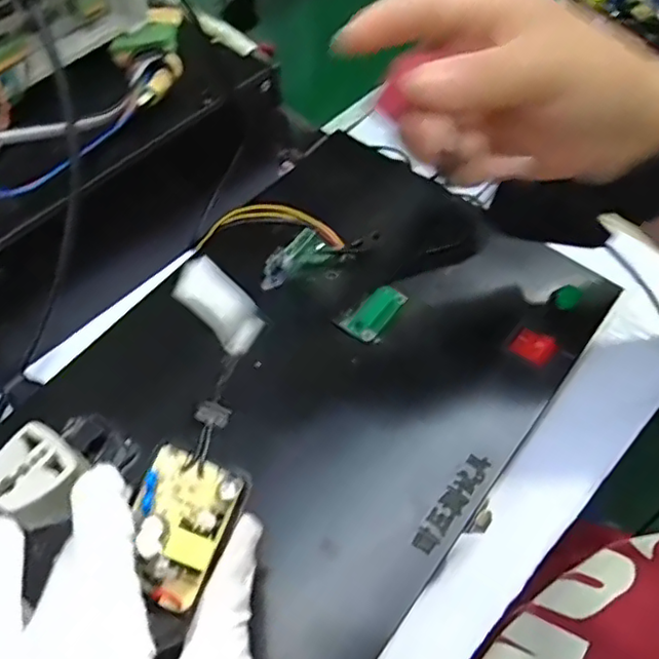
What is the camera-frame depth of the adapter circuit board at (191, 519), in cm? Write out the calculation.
Edges: (210, 461), (146, 595)
True span parallel to the image plane: about 5.5 cm
Apparent span = sqrt((210 - 146)^2 + (595 - 461)^2) = 148 px
Focal length: about 620 px
Depth = focal length * true span / apparent span = 620 * 5.5 / 148 = 23.0 cm
